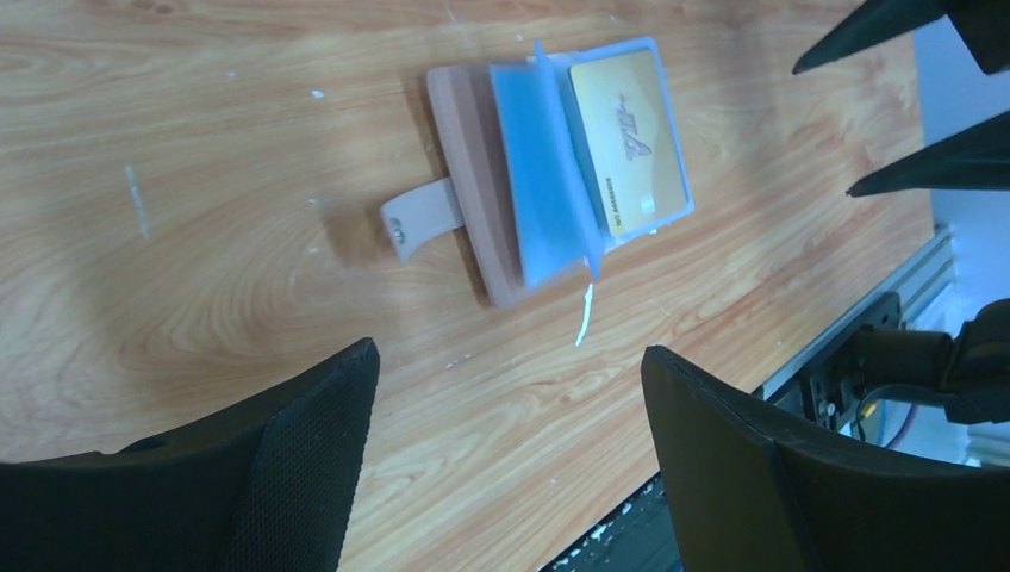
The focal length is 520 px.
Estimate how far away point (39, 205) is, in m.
0.147
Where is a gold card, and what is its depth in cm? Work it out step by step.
Position in the image: (615, 82)
Opposite edges: (611, 58), (652, 222)
Size in pixels = sqrt((652 - 611)**2 + (222 - 58)**2) = 169 px
True size ~ 8.5 cm
Distance from the camera = focal length * true size / size in pixels = 520 * 8.5 / 169 = 26.2 cm
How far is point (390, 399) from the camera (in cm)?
20.9
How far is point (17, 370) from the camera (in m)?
0.144
